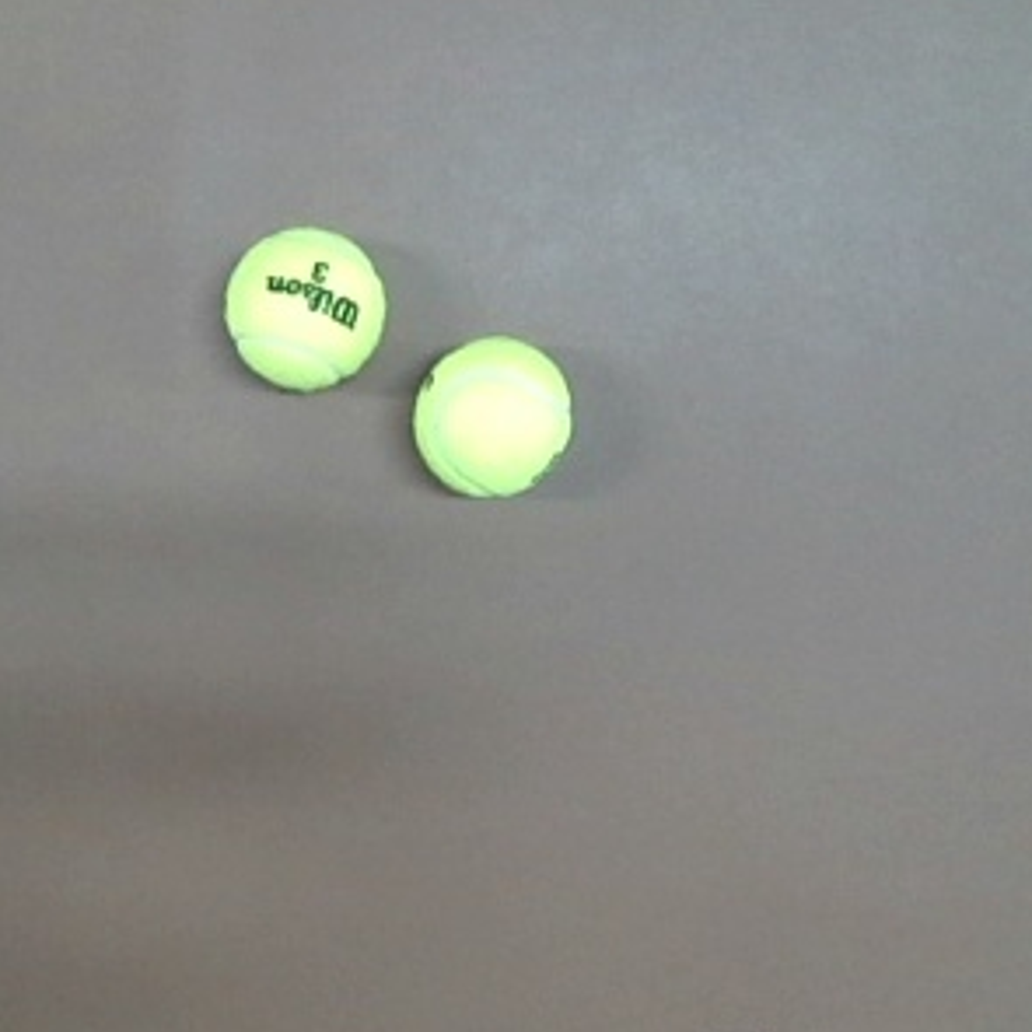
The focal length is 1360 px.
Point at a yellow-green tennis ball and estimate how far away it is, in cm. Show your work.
Pixel: (302, 309)
Opposite edges: (248, 251), (362, 365)
Span in the image = sqrt((362 - 248)**2 + (365 - 251)**2) = 161 px
True span ~ 6.6 cm
Depth = focal length * true span / span in the image = 1360 * 6.6 / 161 = 55.8 cm
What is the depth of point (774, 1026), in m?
0.668
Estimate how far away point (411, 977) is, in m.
0.673
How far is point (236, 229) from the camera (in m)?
0.610
